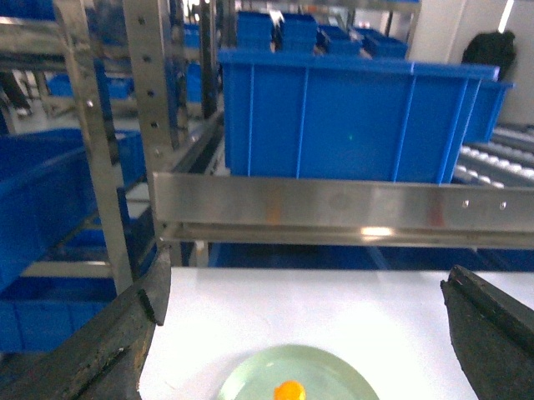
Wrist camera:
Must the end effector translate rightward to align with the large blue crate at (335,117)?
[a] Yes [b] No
[a]
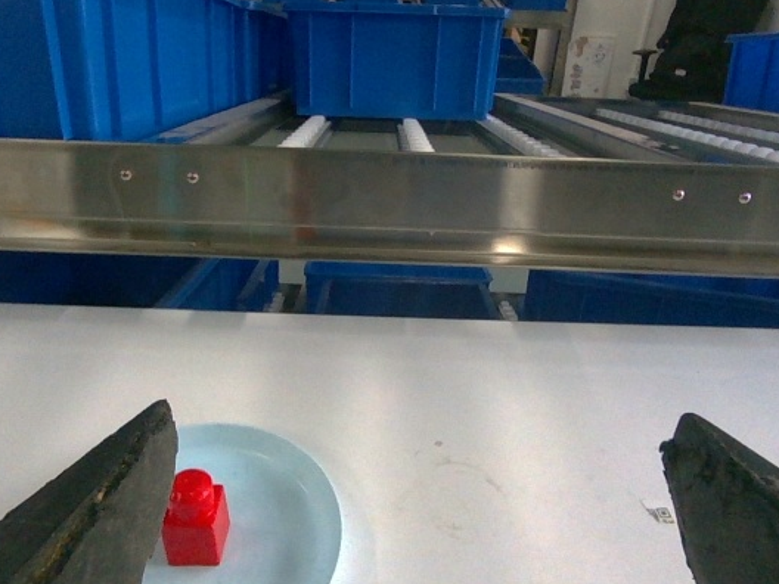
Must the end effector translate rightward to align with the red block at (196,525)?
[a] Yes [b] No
[b]
